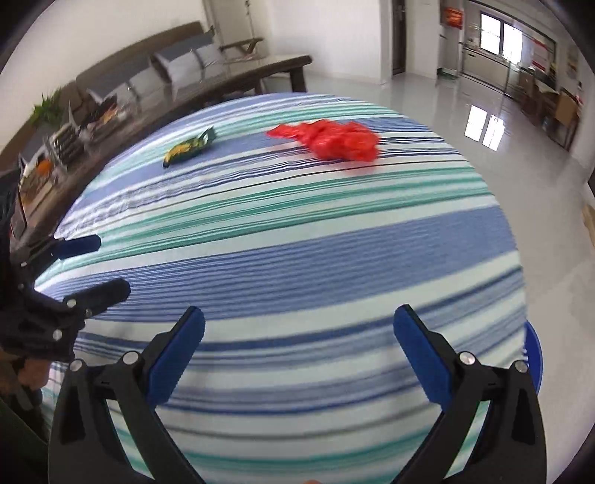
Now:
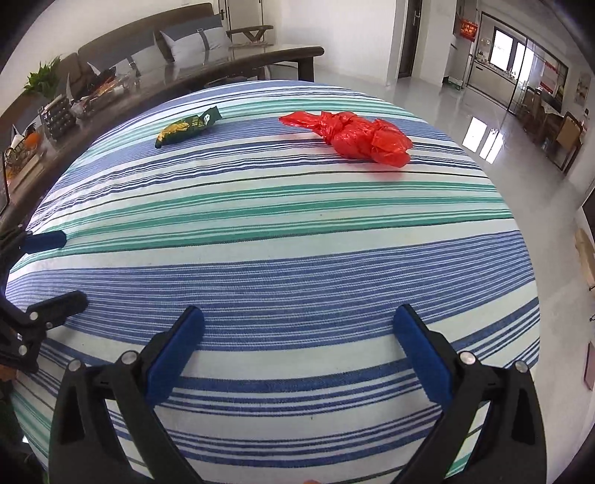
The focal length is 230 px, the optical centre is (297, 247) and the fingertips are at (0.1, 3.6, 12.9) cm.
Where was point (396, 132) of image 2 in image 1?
[365, 131]
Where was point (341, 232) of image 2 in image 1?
[321, 220]
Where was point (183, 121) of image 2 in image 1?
[185, 143]
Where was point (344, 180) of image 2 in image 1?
[323, 178]
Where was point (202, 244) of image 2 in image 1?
[207, 241]
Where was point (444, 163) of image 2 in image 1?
[420, 152]
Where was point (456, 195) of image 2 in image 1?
[430, 179]
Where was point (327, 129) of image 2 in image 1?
[305, 137]
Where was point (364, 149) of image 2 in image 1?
[338, 150]
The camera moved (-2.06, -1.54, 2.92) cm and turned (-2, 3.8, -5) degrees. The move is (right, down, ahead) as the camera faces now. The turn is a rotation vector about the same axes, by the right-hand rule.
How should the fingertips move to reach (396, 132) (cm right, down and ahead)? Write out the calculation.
Match in image 1: (365, 131)
Lens distortion: too large to triangulate
Depth: about 16.3 cm
Right of the camera: about 8.4 cm
Down from the camera: about -9.6 cm
Offset = (right, down, depth) - fingertips = (8.4, -9.6, 16.3) - (0.1, 3.6, 12.9) = (8.3, -13.2, 3.4) cm
Would closing now pinch that exact spot? no
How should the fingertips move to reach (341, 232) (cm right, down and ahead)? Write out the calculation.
Match in image 1: (321, 220)
Lens distortion: small
With the camera's turn undone = (321, 220) rotated by (2, -3.8, 5) degrees = (308, 214)
Parallax in x = 308 - 341 = -33 px
Pixels from centre = 308 - 297 = 11 px
Depth = (focal length * move right - pixels from centre * move ahead) / parallax = (230 * (-2.06) - 11 * 2.92) / (-33) = (-473.8 - 32.12) / (-33) = -505.92 / (-33) = 15.3 cm
Right of the camera = (x - centre x) * depth / focal length = (341 - 297) * 15.3 / 230 = 2.9 cm
Down from the camera = (y - centre y) * depth / focal length = (232 - 247) * 15.3 / 230 = -1.0 cm
Offset = (right, down, depth) - fingertips = (2.9, -1.0, 15.3) - (0.1, 3.6, 12.9) = (2.8, -4.6, 2.4) cm
Would closing now pinch that exact spot? no
